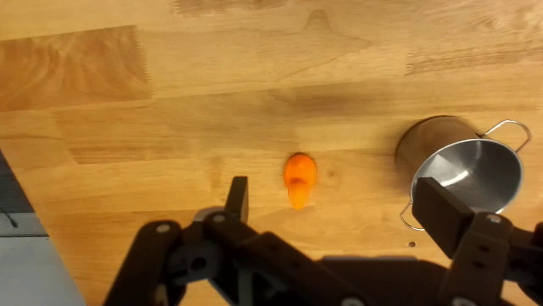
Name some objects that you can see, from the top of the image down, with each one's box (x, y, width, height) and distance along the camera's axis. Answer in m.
silver metal pot: [395, 116, 137, 115], 0.337 m
orange toy: [284, 153, 33, 57], 0.337 m

